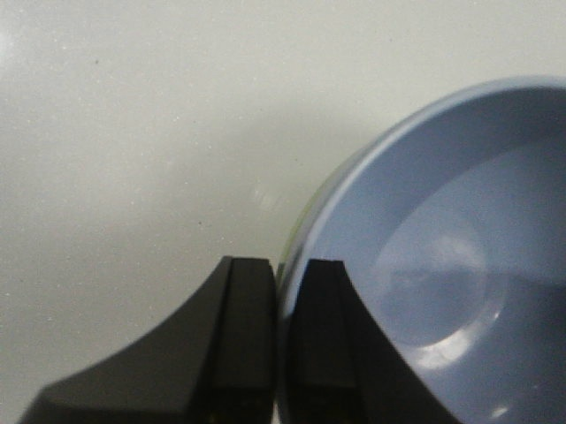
Along the camera's viewing axis, point x=121, y=120 is 7.2 inches out.
Point x=225, y=162 lies at a distance from point x=7, y=201 of about 3.5 inches.
Measured in 3D, the distance from point x=257, y=275 to point x=148, y=241 is 3.7 inches.
Point x=257, y=275 appears at a camera distance of 4.2 inches.
Between point x=278, y=286 and point x=225, y=162, the one that lies farther from the camera is point x=225, y=162.
The camera sees point x=148, y=241 at a depth of 7.3 inches.
